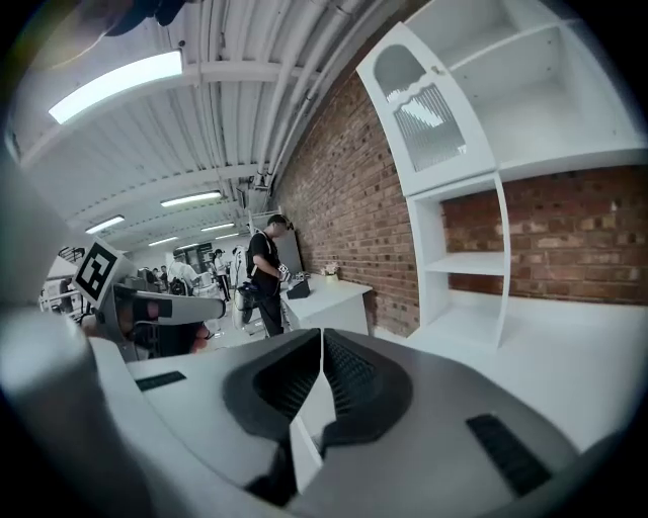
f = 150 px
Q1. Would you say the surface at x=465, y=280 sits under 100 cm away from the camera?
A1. Yes

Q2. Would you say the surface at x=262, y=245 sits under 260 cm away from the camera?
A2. Yes

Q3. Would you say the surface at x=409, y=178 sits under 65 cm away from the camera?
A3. Yes

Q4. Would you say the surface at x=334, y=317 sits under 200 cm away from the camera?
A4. Yes

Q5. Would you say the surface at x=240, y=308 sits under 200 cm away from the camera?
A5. Yes

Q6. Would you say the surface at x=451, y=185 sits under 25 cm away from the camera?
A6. No

